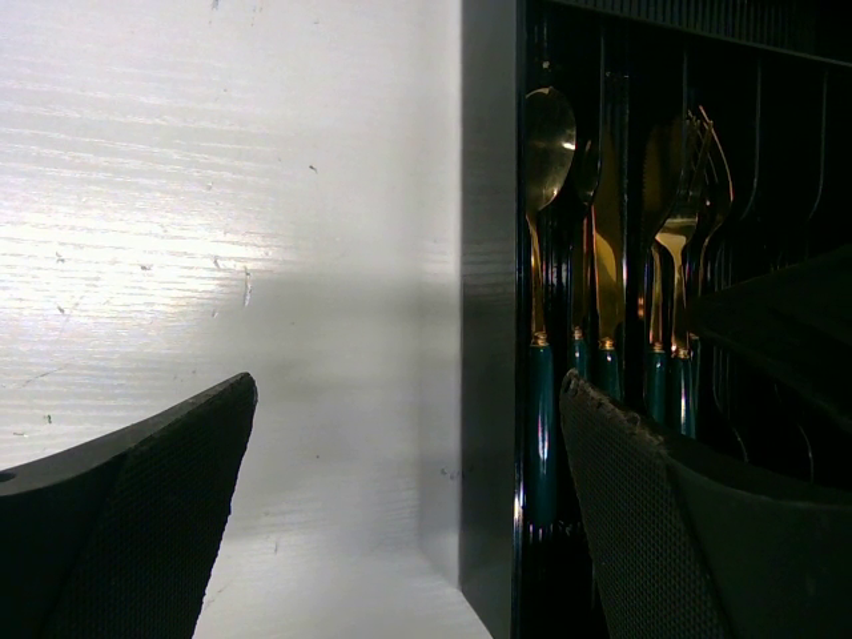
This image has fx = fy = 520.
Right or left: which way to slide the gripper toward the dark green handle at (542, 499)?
right

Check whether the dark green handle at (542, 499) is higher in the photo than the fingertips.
no

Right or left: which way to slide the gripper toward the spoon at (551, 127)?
right

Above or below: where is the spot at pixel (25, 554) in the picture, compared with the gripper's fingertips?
below

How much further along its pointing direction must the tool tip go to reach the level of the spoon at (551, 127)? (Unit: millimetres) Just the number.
106

